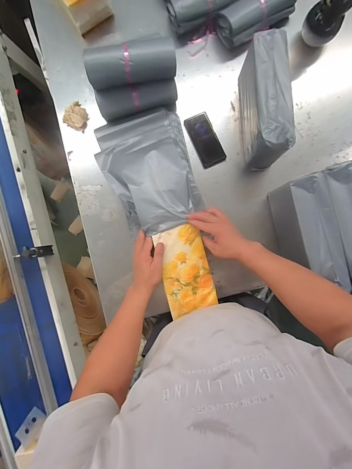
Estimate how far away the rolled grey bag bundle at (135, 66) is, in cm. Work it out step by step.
Edges: (84, 69), (175, 55)
Actual size parallel to the image plane: about 25.0 cm
Size in the image = sqrt((175 - 84)^2 + (69 - 55)^2) = 92 px
Focal length: about 210 px
Depth = focal length * actual size / size in the image = 210 * 25.0 / 92 = 57.1 cm
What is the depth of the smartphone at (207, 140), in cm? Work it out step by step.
Edges: (193, 116), (216, 165)
Actual size parallel to the image plane: about 16.9 cm
Size in the image = sqrt((216 - 193)^2 + (165 - 116)^2) = 54 px
Depth = focal length * actual size / size in the image = 210 * 16.9 / 54 = 65.7 cm
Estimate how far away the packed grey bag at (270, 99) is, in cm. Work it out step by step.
Edges: (258, 32), (270, 166)
Actual size parallel to the image plane: about 37.6 cm
Size in the image = sqrt((270 - 258)^2 + (166 - 32)^2) = 135 px
Depth = focal length * actual size / size in the image = 210 * 37.6 / 135 = 58.5 cm
